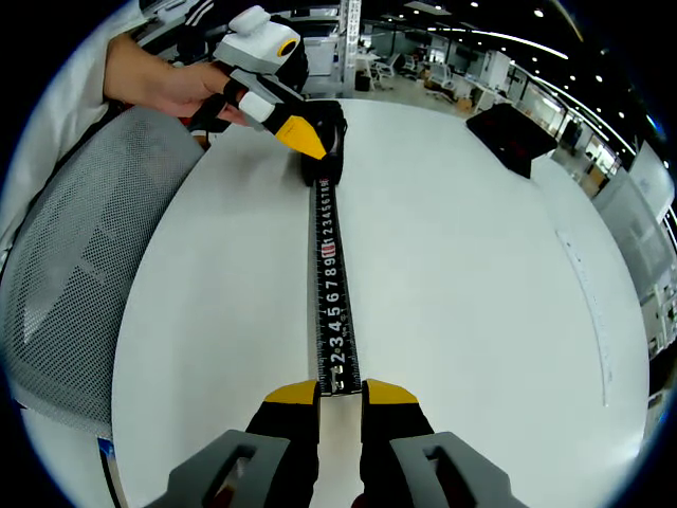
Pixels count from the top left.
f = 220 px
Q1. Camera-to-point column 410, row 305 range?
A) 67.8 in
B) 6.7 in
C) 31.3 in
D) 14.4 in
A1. B)

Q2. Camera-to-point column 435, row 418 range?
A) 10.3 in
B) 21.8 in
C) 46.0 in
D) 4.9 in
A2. D)

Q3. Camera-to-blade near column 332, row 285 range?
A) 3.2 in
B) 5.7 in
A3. B)

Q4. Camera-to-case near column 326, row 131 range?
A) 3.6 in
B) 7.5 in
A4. B)

